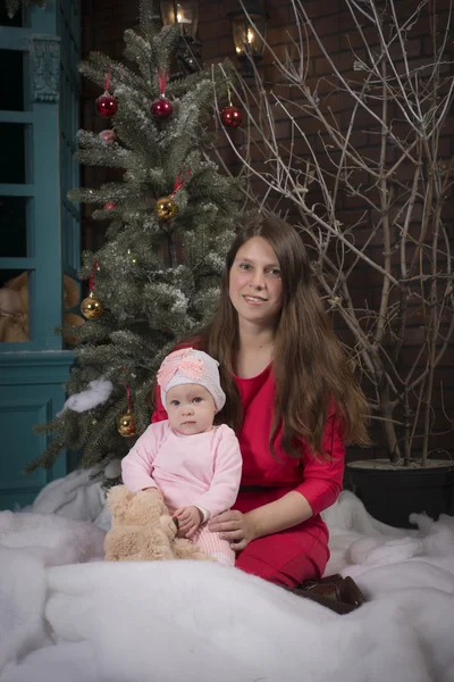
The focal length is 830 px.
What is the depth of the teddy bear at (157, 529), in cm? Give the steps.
Edge pixels: (104, 557), (208, 557)
Actual size ≈ 25.9 cm
Apparent size = 208 − 104 = 104 px
Distance from the camera = focal length × actual size / apparent size = 830 × 25.9 / 104 = 206.7 cm
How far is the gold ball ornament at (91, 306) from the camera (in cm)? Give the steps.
Edge pixels: (91, 293), (91, 320)
Actual size ≈ 11.5 cm
Apparent size = 320 − 293 = 27 px
Distance from the camera = focal length × actual size / apparent size = 830 × 11.5 / 27 = 353.5 cm
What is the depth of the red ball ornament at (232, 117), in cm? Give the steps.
Edge pixels: (231, 105), (231, 127)
Actual size ≈ 10.6 cm
Apparent size = 127 − 105 = 22 px
Distance from the camera = focal length × actual size / apparent size = 830 × 10.6 / 22 = 399.9 cm
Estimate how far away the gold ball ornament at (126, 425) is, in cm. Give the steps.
Edge pixels: (128, 409), (132, 436)
Actual size ≈ 11.2 cm
Apparent size = √((132 − 128)² + (436 − 409)²) = 27 px
Distance from the camera = focal length × actual size / apparent size = 830 × 11.2 / 27 = 344.3 cm
